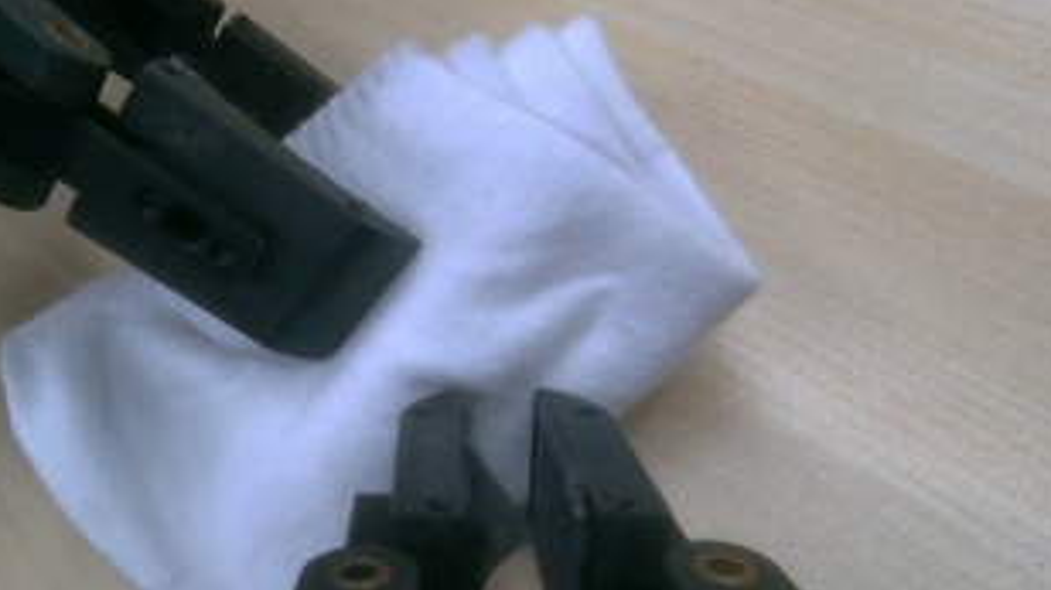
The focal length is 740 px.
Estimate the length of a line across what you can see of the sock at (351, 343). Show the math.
True span: about 9.8 cm
Opposite edges: (79, 525), (661, 137)
Apparent span = sqrt((661 - 79)^2 + (525 - 137)^2) = 699 px
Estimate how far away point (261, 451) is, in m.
0.101
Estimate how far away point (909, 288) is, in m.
0.117
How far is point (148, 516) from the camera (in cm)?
10.6
